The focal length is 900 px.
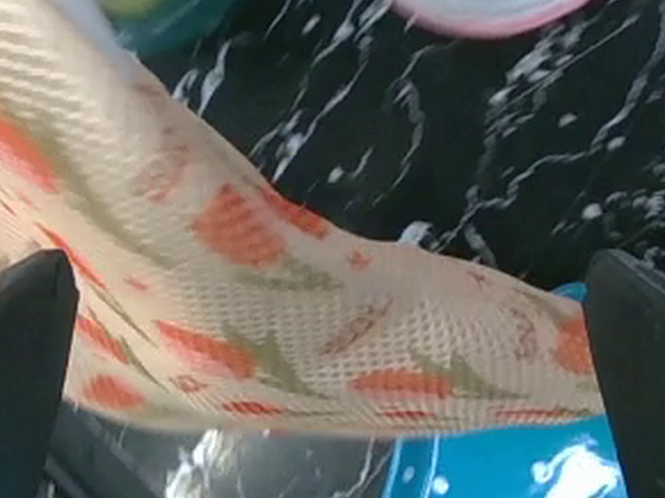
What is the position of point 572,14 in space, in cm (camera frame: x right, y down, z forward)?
(12.5, -12.2, 45.6)

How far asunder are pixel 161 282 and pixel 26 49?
0.193 ft

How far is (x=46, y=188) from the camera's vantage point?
0.573ft

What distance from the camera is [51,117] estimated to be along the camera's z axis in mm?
159

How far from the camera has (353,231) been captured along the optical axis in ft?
1.583

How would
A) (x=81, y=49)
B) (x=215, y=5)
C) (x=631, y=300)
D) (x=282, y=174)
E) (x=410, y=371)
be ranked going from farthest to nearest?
(x=282, y=174) > (x=215, y=5) > (x=410, y=371) > (x=81, y=49) > (x=631, y=300)

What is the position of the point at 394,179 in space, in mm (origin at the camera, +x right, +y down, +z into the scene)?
(33, -38, 477)

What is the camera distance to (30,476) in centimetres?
13.2

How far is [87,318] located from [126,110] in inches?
3.18

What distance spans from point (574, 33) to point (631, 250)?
0.378 feet

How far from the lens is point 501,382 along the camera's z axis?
0.212 meters

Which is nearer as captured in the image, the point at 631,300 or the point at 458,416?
the point at 631,300

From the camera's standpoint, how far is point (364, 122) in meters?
0.486

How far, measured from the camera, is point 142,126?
0.160 metres

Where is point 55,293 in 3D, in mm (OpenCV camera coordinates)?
(-43, 7, 139)

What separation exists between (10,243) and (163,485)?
0.985 feet

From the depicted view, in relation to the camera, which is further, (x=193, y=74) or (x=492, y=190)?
(x=193, y=74)

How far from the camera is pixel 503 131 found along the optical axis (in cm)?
46.1

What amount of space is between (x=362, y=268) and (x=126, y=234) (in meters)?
0.051

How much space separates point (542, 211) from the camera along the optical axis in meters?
0.450

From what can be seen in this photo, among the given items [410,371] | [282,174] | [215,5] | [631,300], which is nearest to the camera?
[631,300]

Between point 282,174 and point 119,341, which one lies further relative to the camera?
point 282,174

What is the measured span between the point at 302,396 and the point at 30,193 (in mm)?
80
